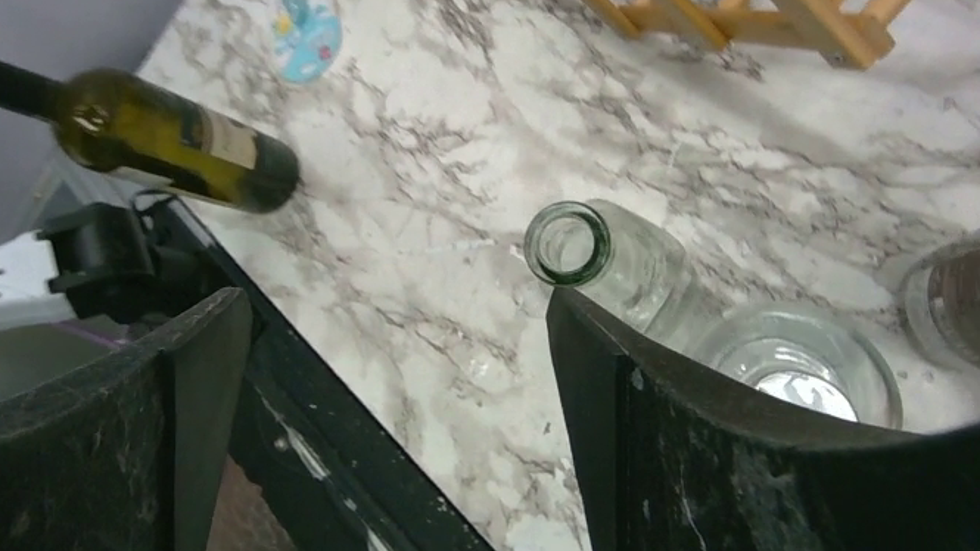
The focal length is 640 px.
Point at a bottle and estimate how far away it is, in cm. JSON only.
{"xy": [140, 134], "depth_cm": 44.5}
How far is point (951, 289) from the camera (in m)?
0.274
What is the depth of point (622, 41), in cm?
48.5
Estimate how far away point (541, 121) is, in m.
0.502
